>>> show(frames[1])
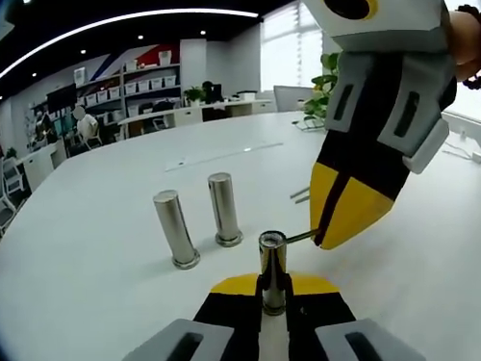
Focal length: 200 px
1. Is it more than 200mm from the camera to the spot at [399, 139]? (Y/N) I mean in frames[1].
N
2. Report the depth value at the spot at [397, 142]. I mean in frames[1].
72mm
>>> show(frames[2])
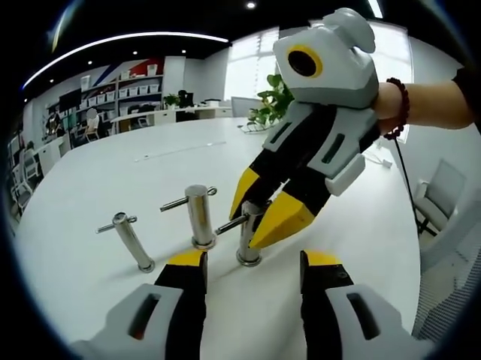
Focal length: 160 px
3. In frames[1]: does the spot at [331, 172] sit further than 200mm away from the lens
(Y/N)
N
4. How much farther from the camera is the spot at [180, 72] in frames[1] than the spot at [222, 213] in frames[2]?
4463mm
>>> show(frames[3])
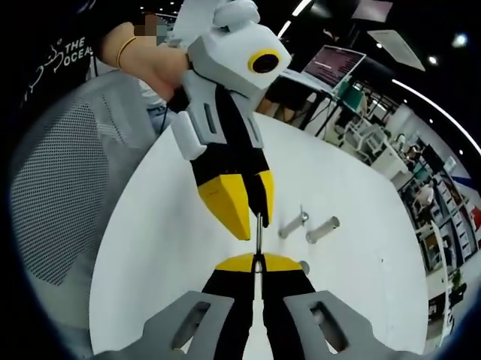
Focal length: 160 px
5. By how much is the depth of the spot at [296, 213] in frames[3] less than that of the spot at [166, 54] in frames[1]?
4065mm
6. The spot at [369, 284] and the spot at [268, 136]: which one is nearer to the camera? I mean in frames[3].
the spot at [369, 284]
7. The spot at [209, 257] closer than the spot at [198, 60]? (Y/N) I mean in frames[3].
N
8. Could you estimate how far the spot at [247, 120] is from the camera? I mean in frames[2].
1109mm
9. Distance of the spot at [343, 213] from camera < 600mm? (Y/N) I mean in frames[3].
Y
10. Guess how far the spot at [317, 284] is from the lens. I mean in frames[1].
83mm
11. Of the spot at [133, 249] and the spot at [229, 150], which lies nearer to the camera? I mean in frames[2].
the spot at [133, 249]
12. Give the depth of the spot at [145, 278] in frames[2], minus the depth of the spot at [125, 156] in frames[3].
-107mm
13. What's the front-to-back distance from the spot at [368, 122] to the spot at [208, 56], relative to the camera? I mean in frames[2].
4114mm
